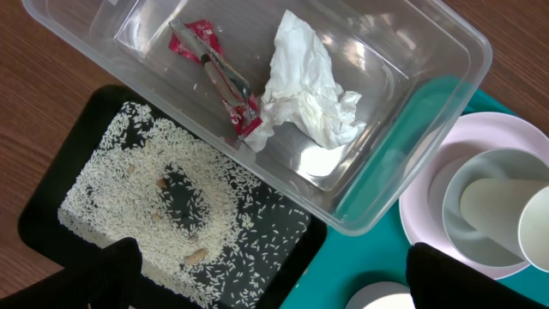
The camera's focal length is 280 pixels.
<question>Approach-axis distance from fingertips to the black tray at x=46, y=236, please.</question>
<answer>16.8 centimetres</answer>
<question>I'm aiming for the black tray: left or right from here?</question>
<answer>left</answer>
<question>Does the pale pink plate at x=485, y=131 appear on the right-hand side relative to the gripper?</question>
<answer>yes</answer>
<question>From the tips of the fingers, how far forward along the approach axis is the pale pink plate?</question>
<answer>21.7 centimetres</answer>
